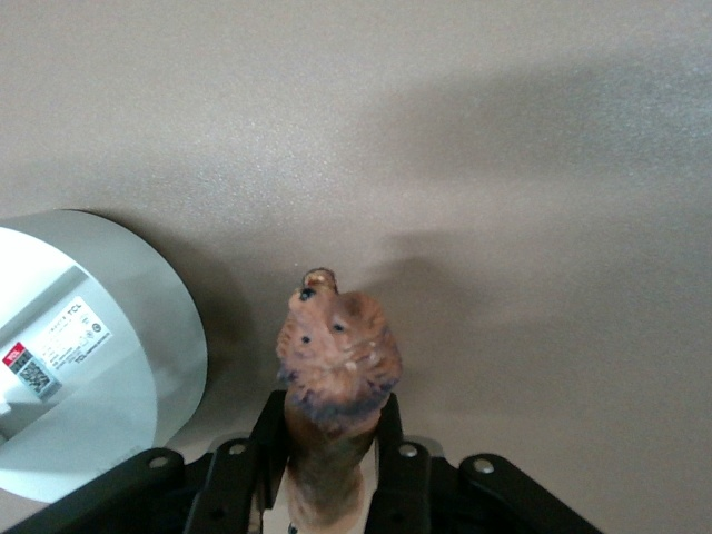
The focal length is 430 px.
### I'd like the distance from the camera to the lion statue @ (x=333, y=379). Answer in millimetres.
The camera is 96 mm from the lion statue @ (x=333, y=379).

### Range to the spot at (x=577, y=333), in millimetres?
157 mm or so.

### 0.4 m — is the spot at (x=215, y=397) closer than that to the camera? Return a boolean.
true

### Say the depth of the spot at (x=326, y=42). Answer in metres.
About 0.144 m from the camera.

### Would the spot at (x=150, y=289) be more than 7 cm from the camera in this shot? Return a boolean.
true

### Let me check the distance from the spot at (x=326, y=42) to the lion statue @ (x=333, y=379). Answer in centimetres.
It comes to 11.2 cm.

